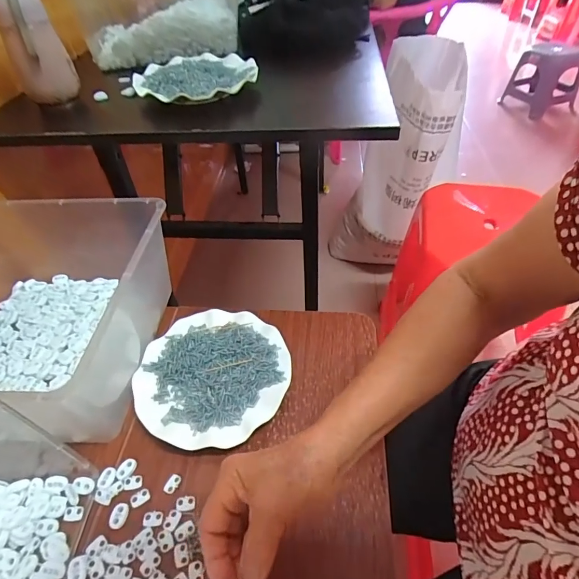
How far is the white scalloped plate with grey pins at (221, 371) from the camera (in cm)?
47.5
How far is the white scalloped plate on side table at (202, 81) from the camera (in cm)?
58.8
